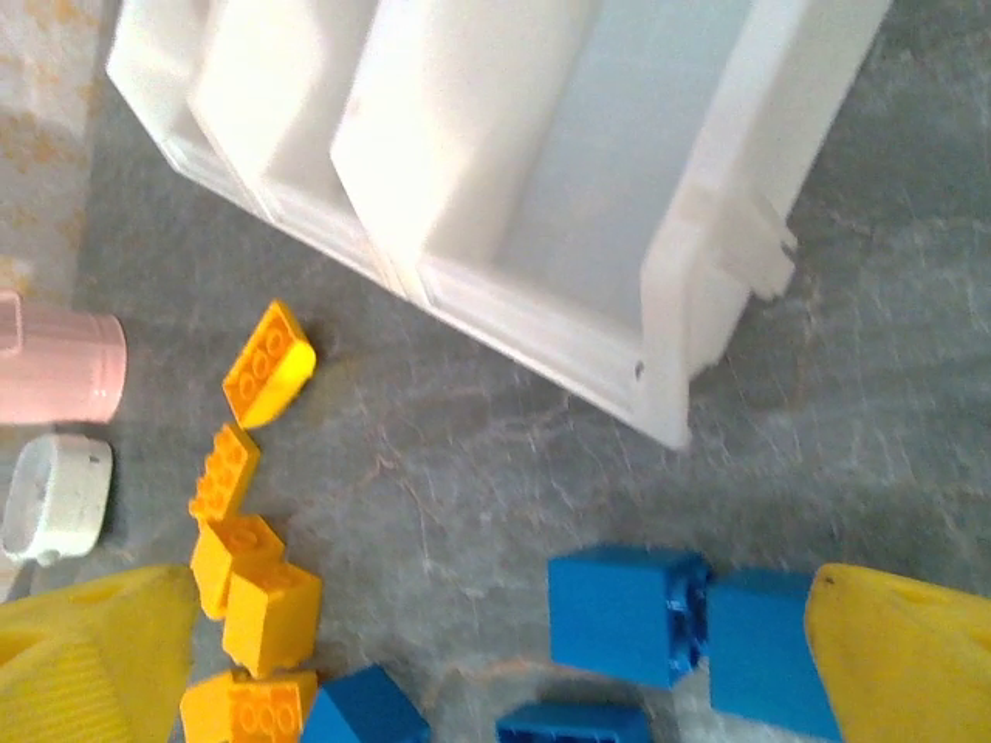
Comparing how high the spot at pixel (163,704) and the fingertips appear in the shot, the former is lower.
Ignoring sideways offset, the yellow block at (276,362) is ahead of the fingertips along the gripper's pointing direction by 21.0 centimeters.
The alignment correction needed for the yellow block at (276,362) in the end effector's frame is 11.6 centimeters to the left and 6.1 centimeters down.
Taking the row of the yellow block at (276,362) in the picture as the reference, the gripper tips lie below it.
